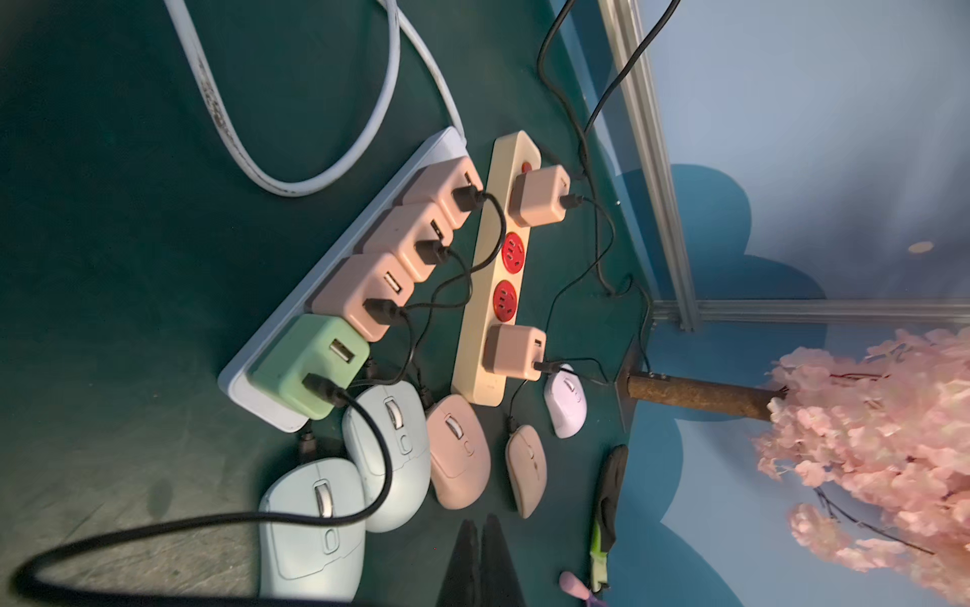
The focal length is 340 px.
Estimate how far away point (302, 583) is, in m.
0.185
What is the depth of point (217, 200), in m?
0.173
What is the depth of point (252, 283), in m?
0.186
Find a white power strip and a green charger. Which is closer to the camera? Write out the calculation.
White power strip: at (442, 146), depth: about 24.9 cm
Green charger: at (321, 346), depth: about 14.8 cm
Compare the depths: 14.8 < 24.9
Closer to the camera: green charger
